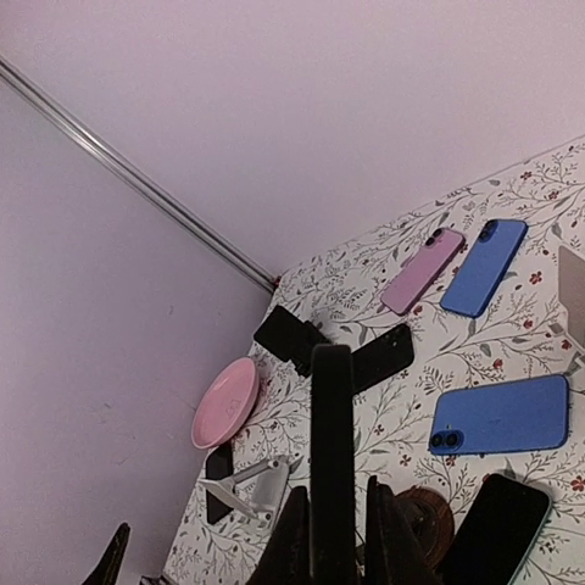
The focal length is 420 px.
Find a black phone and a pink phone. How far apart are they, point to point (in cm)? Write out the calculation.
Black phone: at (499, 530), depth: about 28.8 cm
Pink phone: at (423, 268), depth: about 58.8 cm
Offset across the image: about 23.0 cm
Depth offset = 58.8 - 28.8 = 30.0 cm
Straight-line distance = sqrt(offset across the image^2 + depth offset^2) = sqrt(23.0^2 + 30.0^2) = 37.8 cm
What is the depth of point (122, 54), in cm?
59.2
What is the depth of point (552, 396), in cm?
33.1
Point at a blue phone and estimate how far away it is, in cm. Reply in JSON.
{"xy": [472, 289], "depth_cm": 49.1}
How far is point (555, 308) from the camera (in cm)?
39.2
